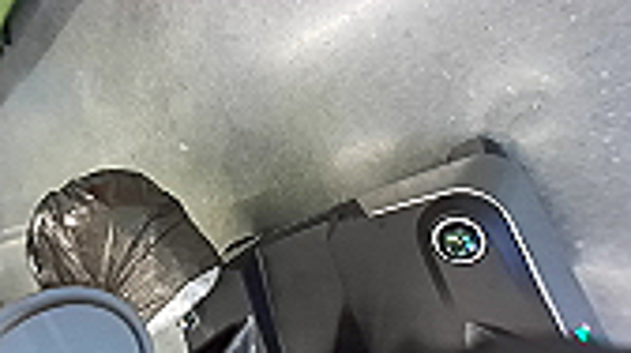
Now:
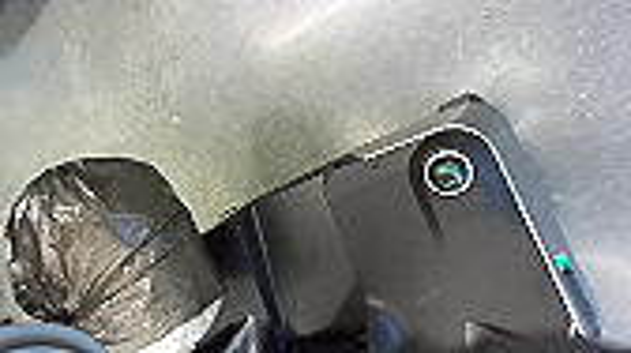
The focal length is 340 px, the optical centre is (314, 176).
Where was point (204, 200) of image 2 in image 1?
[212, 227]
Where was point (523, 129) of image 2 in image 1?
[542, 171]
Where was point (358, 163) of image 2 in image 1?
[363, 219]
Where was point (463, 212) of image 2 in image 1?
[475, 282]
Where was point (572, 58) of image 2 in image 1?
[595, 100]
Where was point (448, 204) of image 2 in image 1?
[458, 272]
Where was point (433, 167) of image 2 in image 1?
[442, 233]
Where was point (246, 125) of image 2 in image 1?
[253, 156]
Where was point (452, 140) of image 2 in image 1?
[463, 206]
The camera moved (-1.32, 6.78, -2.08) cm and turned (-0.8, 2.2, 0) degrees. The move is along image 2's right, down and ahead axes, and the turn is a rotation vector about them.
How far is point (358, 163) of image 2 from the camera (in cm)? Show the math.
Match in image 1: (363, 219)
Lens distortion: small
With the camera's turn undone = (363, 219) rotated by (0.8, -2.2, 0) degrees = (350, 214)
Parallax in y = 214 - 163 = 51 px
Pixels from centre = 214 - 176 = 38 px
Depth = (focal length * move down - pixels from centre * move ahead) / parallax = (340 * 6.78 - 38 * (-2.08)) / 51 = (2305.2 - (-79.04)) / 51 = 2384.24 / 51 = 46.7 cm
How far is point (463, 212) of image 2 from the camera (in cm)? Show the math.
Match in image 1: (475, 282)
Lens distortion: small
With the camera's turn undone = (475, 282) rotated by (0.8, -2.2, 0) degrees = (459, 275)
Parallax in y = 275 - 212 = 63 px
Pixels from centre = 275 - 176 = 99 px
Depth = (focal length * move down - pixels from centre * move ahead) / parallax = (340 * 6.78 - 99 * (-2.08)) / 63 = (2305.2 - (-205.92)) / 63 = 2511.12 / 63 = 39.9 cm
